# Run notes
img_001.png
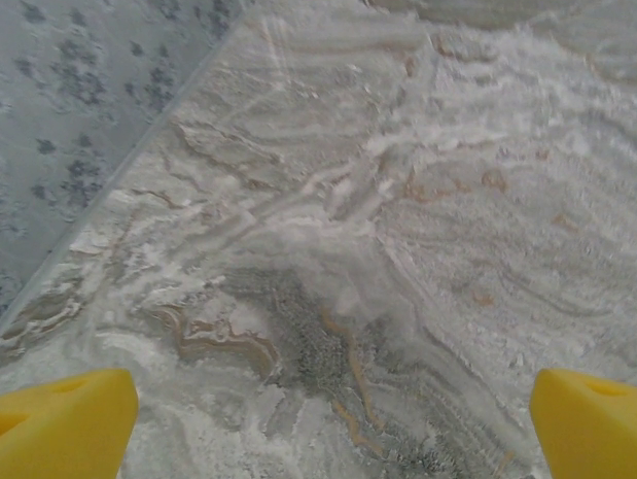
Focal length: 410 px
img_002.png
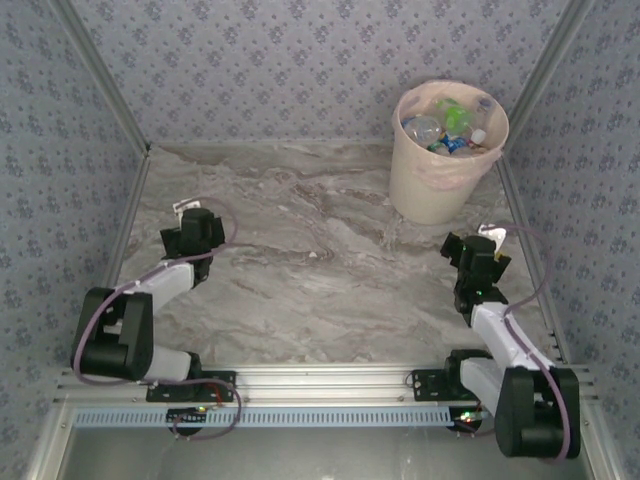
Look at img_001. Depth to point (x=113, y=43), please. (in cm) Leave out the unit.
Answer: 32.3
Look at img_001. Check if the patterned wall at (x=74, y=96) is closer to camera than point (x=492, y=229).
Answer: No.
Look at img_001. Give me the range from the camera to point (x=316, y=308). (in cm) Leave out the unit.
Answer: 20.5
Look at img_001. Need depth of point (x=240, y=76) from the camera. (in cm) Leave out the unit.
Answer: 31.7
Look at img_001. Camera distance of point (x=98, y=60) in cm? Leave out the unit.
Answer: 31.4
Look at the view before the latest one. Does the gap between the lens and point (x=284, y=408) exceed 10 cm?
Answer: Yes.
